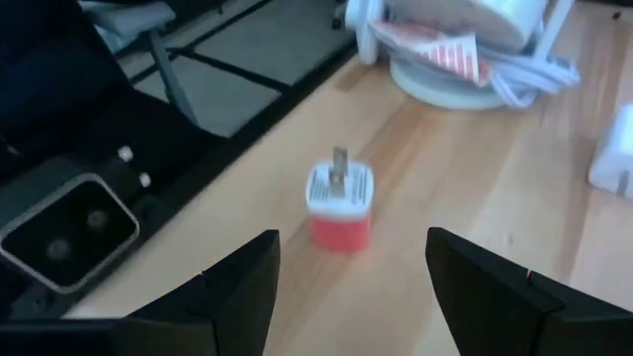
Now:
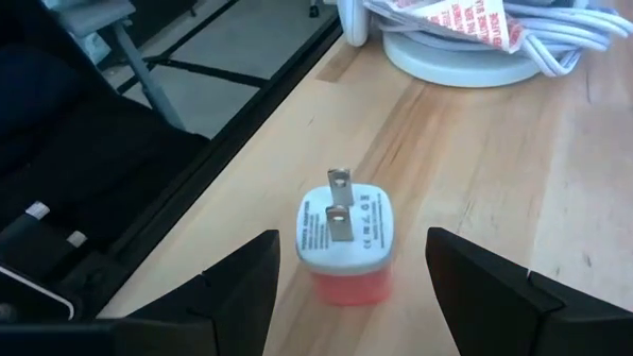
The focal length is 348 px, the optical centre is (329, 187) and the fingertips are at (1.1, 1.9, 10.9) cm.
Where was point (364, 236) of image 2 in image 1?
[352, 195]
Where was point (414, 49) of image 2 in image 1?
[413, 73]
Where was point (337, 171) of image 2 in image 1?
[340, 149]
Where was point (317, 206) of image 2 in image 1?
[322, 174]
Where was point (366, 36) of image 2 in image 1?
[376, 58]
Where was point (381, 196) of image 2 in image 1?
[368, 172]
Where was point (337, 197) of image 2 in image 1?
[337, 166]
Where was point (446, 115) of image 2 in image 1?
[429, 128]
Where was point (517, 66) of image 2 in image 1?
[488, 97]
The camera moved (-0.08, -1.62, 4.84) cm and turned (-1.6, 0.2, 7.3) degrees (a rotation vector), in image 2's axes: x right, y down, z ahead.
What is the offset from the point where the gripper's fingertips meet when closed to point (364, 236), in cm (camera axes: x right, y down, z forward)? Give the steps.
Same point in image 1: (352, 195)
Lens distortion: small
Without the rotation = (352, 195) rotated by (1.6, -0.2, -7.3) degrees = (351, 182)
Disparity in y = 182 - 236 = -54 px
Pixels from centre = 182 - 187 = -5 px
Depth = (focal length * move down - pixels from centre * move ahead) / disparity = (348 * (-1.62) - (-5) * 4.84) / (-54) = (-563.76 - (-24.2)) / (-54) = -539.56 / (-54) = 10.0 cm
Right of the camera = (x - centre x) * depth / focal length = (364 - 329) * 10.0 / 348 = 1.0 cm
Down from the camera = (y - centre y) * depth / focal length = (236 - 187) * 10.0 / 348 = 1.4 cm
Offset = (right, down, depth) - fingertips = (1.0, 1.4, 10.0) - (1.1, 1.9, 10.9) = (-0.1, -0.5, -0.9) cm
Would the fingertips close on that exact spot? yes
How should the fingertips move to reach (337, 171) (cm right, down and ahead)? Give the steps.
Same point in image 1: (340, 149)
Lens distortion: small
Without the rotation = (340, 149) rotated by (1.6, -0.2, -7.3) degrees = (333, 138)
Disparity in y = 138 - 171 = -33 px
Pixels from centre = 138 - 187 = -49 px
Depth = (focal length * move down - pixels from centre * move ahead) / disparity = (348 * (-1.62) - (-49) * 4.84) / (-33) = (-563.76 - (-237.16)) / (-33) = -326.6 / (-33) = 9.9 cm
Right of the camera = (x - centre x) * depth / focal length = (337 - 329) * 9.9 / 348 = 0.2 cm
Down from the camera = (y - centre y) * depth / focal length = (171 - 187) * 9.9 / 348 = -0.5 cm
Offset = (right, down, depth) - fingertips = (0.2, -0.5, 9.9) - (1.1, 1.9, 10.9) = (-0.9, -2.4, -1.0) cm
Would the fingertips close on that exact spot? no
